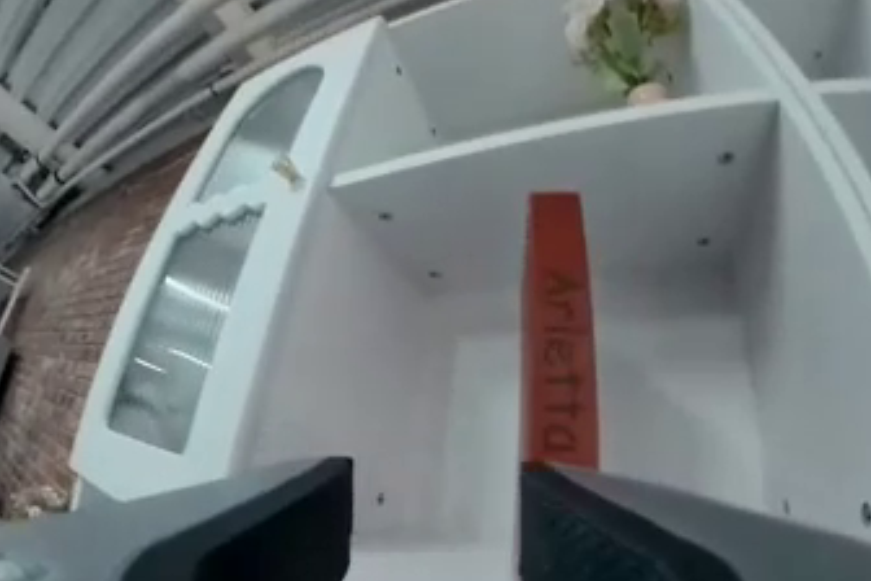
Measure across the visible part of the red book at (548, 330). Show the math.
Real size ≈ 4.4 cm
Edge pixels: (522, 330), (594, 330)
Apparent size = 594 − 522 = 72 px
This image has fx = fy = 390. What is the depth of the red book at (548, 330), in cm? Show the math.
Depth = focal length × real size / apparent size = 390 × 4.4 / 72 = 23.8 cm
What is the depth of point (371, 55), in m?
0.51
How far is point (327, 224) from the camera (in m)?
0.38
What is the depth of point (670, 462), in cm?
34.0
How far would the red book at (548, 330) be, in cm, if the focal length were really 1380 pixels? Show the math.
Depth = focal length × real size / apparent size = 1380 × 4.4 / 72 = 84.3 cm
